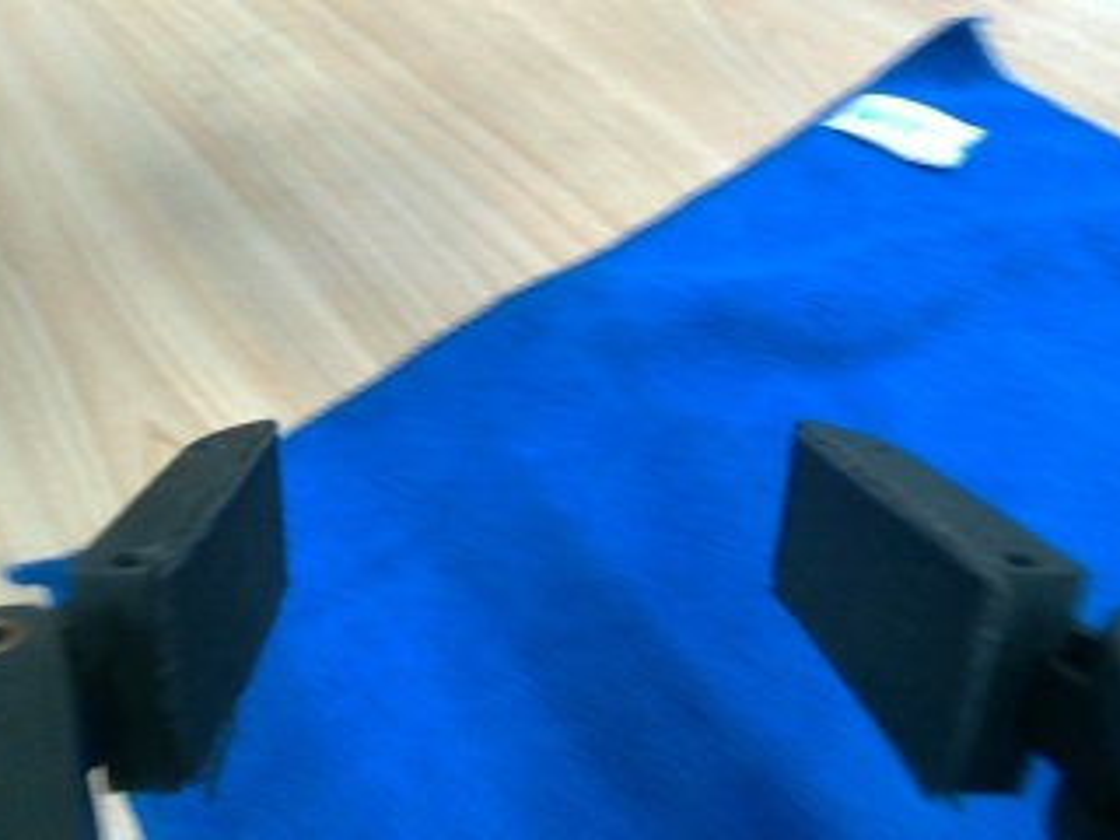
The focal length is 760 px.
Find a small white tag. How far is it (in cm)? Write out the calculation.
Pixel: (929, 138)
Edges: (847, 104), (963, 152)
Apparent size = √((963 − 847)² + (152 − 104)²) = 126 px
Real size ≈ 3.5 cm
Distance = focal length × real size / apparent size = 760 × 3.5 / 126 = 21.1 cm
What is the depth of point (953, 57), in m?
0.227
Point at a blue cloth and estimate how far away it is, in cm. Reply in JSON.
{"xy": [544, 673], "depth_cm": 14.7}
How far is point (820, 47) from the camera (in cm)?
24.7
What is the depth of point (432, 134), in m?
0.238
